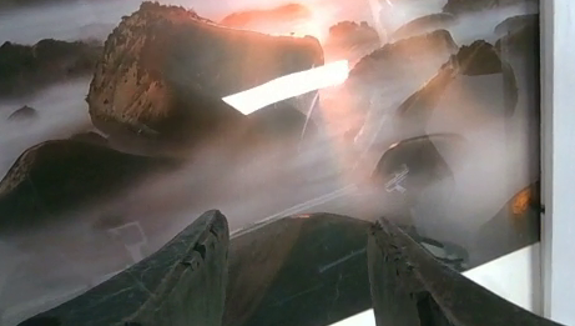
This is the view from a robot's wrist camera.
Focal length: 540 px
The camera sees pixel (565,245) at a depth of 24.5 cm.
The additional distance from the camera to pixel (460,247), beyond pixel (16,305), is 6.9 cm.
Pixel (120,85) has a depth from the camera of 16.2 cm.
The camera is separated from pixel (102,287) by 9.3 cm.
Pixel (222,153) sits 18.1 cm from the camera.
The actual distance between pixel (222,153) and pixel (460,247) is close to 12.3 cm.
